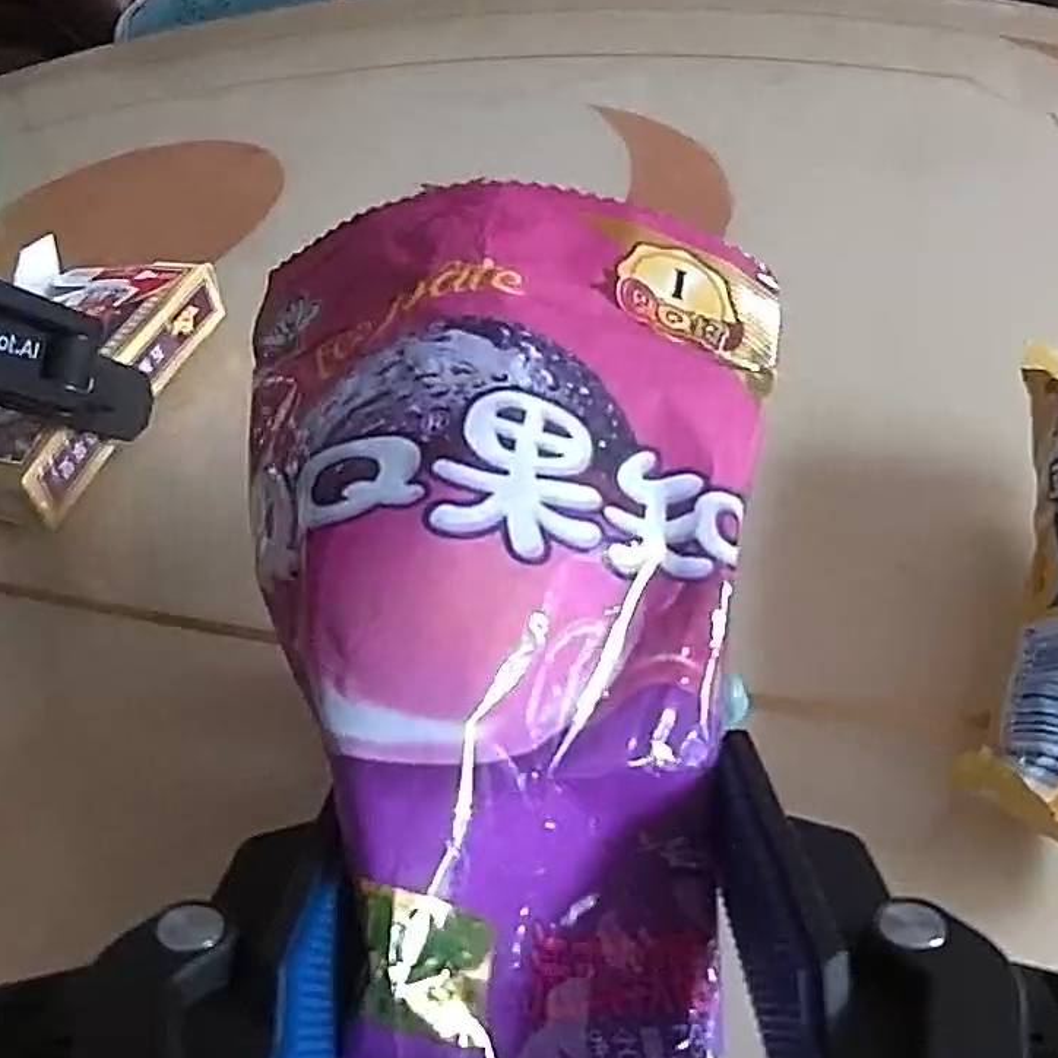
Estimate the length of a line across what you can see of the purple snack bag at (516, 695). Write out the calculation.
Actual size: about 4.8 cm
Endpoints: (300, 684), (720, 707)
Size in the image = sqrt((720 - 300)^2 + (707 - 684)^2) = 421 px
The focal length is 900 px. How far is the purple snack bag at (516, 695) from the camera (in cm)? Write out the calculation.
Distance = focal length * actual size / size in the image = 900 * 4.8 / 421 = 10.3 cm
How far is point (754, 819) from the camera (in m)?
0.094
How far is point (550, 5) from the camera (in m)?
0.483
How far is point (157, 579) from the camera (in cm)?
19.5
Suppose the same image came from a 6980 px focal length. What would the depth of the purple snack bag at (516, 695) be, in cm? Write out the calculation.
Distance = focal length * actual size / size in the image = 6980 * 4.8 / 421 = 79.6 cm
